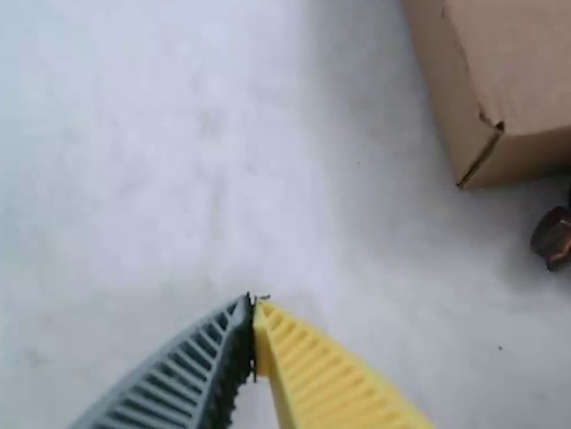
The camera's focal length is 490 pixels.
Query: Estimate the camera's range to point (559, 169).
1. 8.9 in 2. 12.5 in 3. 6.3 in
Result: 3.
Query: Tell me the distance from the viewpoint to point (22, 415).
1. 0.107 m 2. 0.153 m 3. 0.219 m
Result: 2.
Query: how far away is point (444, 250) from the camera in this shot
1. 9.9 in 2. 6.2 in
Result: 2.
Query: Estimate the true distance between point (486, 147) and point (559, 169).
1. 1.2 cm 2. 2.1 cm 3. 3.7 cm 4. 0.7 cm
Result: 3.
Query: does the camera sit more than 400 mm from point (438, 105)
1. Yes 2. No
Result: 2.
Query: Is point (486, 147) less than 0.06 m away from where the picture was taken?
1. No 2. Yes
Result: 1.
